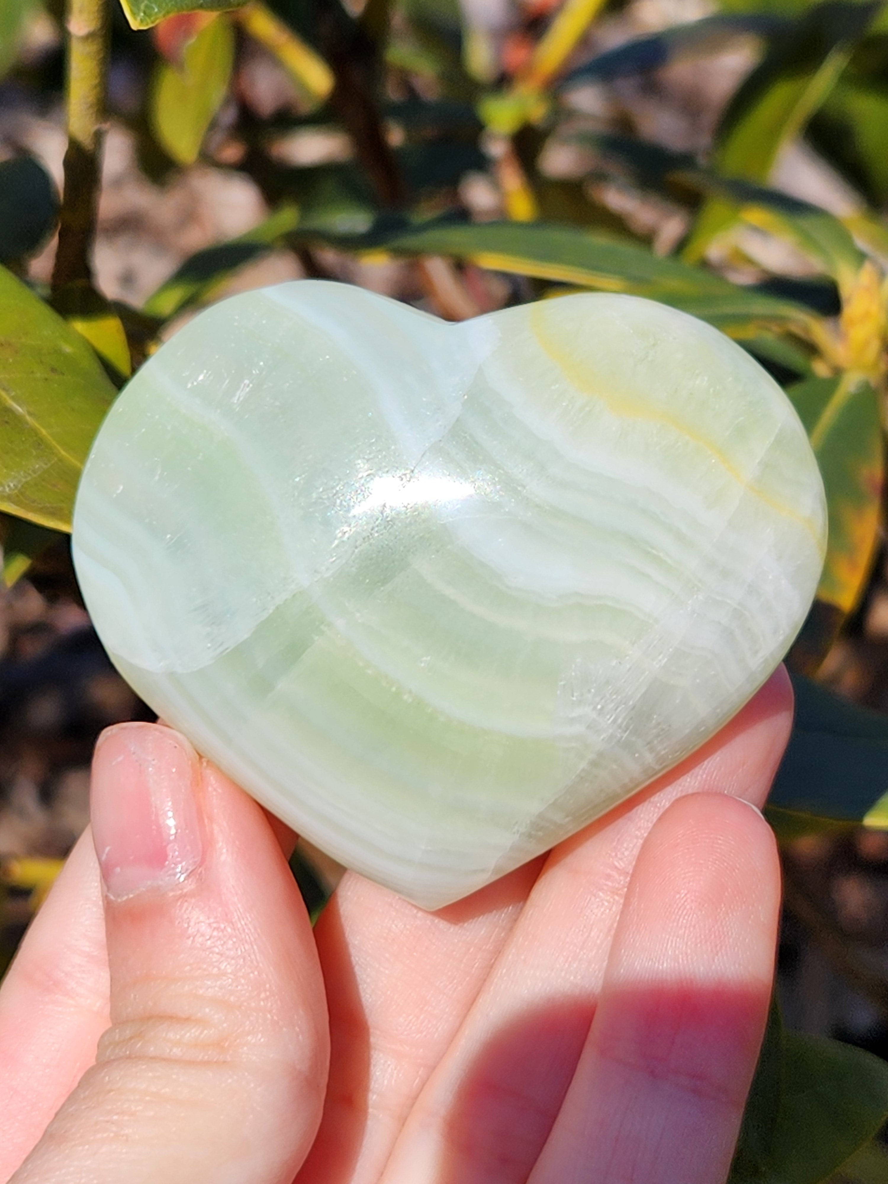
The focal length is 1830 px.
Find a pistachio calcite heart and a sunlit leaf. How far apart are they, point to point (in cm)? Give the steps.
Pistachio calcite heart: pixel (447, 559), depth ≈ 17.6 cm
Sunlit leaf: pixel (602, 269), depth ≈ 22.5 cm
Difference across the image ≈ 4.1 cm
Depth difference = 22.5 - 17.6 = 4.9 cm
Distance = sqrt(difference across the image^2 + depth difference^2) = sqrt(4.1^2 + 4.9^2) = 6.4 cm
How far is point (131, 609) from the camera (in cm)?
18.0
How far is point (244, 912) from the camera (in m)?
0.181
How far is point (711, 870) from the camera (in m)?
0.183
